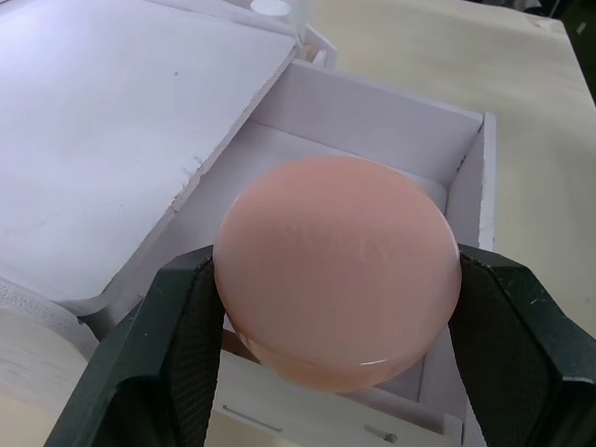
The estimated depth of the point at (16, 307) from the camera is 85 mm.
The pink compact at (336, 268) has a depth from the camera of 86 mm.
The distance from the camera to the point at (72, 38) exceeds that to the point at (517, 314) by 115 mm.
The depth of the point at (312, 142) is 213 mm.
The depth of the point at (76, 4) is 201 mm.
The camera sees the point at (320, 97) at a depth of 195 mm.
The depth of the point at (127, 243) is 101 mm.
